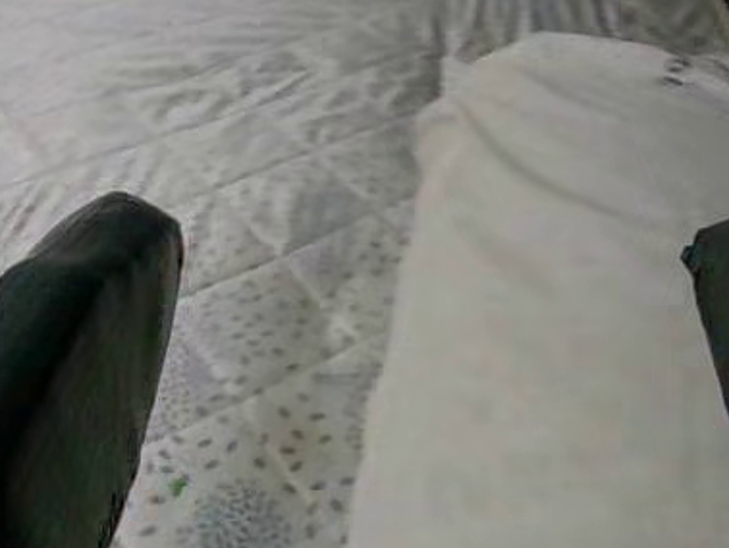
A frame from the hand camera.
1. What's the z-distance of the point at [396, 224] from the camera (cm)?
roughly 63.7 cm
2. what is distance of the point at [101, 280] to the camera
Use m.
roughly 0.074 m
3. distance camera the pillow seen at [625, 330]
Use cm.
roughly 34.3 cm
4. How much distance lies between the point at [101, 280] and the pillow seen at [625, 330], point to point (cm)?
roughly 30.4 cm
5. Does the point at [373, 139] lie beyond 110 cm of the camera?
nope
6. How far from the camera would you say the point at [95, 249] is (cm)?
roughly 7.9 cm
